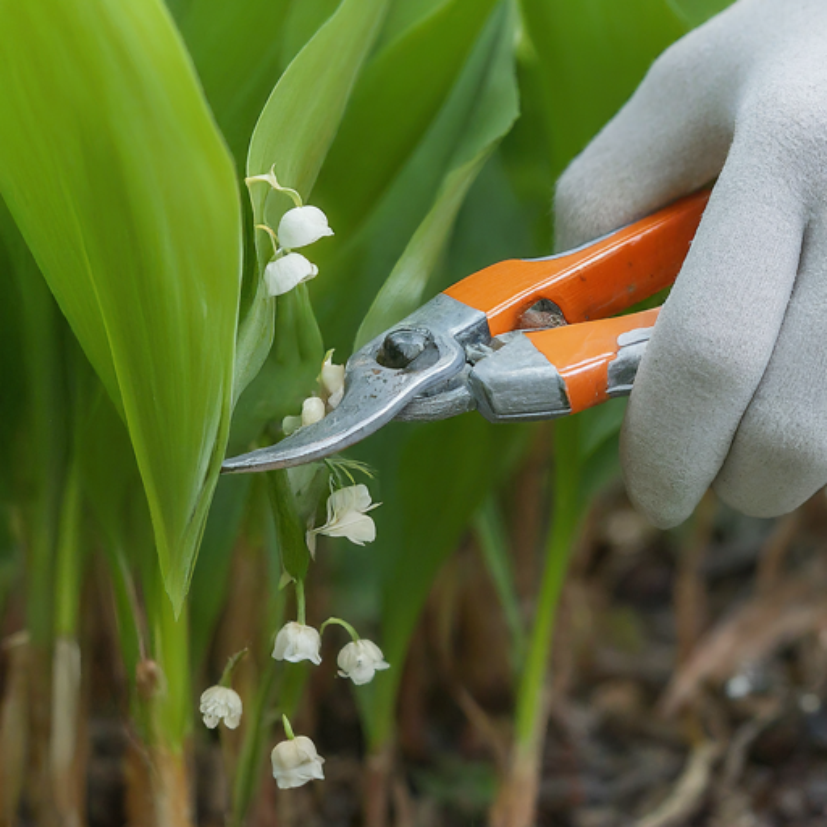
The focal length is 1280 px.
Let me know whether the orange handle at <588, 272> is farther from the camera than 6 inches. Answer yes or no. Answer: Yes.
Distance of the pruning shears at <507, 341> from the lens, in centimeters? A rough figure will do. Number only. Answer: 32
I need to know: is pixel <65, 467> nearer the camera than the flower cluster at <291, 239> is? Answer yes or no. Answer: No.
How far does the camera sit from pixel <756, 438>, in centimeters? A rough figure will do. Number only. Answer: 31
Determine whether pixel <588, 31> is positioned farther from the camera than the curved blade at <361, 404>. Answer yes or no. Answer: Yes.
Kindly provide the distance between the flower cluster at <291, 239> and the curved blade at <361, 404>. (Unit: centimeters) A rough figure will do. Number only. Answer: 4
